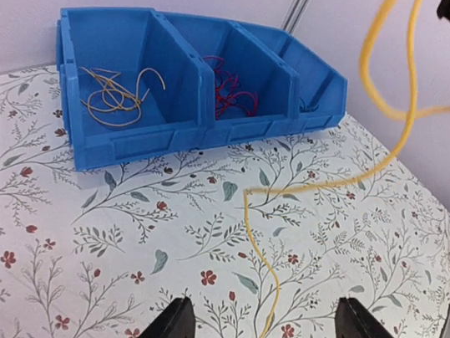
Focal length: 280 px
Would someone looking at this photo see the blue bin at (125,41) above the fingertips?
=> Yes
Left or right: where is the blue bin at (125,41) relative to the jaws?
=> Left
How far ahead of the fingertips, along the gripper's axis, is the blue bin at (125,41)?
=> 37.1 centimetres
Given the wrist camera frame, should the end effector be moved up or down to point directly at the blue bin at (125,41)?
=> Up
